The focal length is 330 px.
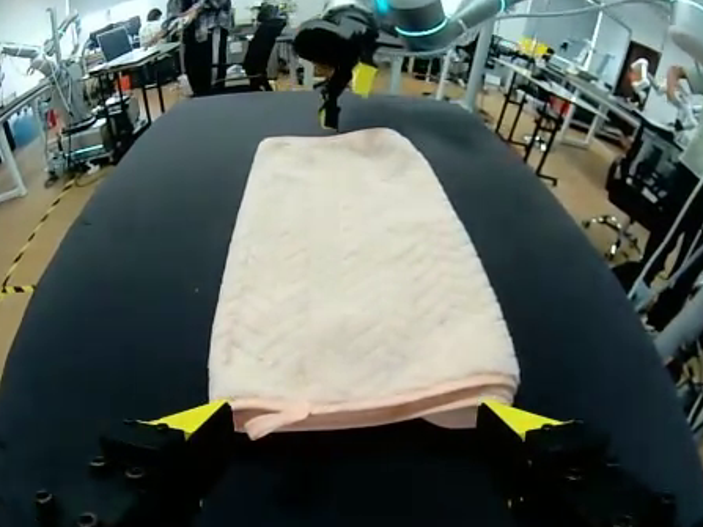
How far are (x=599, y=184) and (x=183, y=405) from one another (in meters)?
3.22

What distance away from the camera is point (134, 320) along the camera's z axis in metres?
0.22

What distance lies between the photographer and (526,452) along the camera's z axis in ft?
0.22

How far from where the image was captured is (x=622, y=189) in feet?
4.41

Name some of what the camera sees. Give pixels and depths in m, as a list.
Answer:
- towel (360,277): 0.244 m

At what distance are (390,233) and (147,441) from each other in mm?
245

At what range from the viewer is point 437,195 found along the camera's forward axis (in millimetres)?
321

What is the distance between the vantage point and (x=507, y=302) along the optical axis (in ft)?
0.90

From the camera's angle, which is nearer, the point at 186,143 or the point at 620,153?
the point at 186,143

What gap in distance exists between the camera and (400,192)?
1.063 feet

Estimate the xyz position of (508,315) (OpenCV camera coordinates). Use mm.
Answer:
(137, 44, 265)

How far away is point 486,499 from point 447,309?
13.4 centimetres

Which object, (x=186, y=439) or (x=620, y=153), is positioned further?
(x=620, y=153)

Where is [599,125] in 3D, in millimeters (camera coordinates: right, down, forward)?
(2795, -1604, 2749)

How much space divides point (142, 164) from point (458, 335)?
45.9 cm

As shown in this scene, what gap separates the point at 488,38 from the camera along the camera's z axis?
1.65 metres

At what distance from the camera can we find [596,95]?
86.00 inches
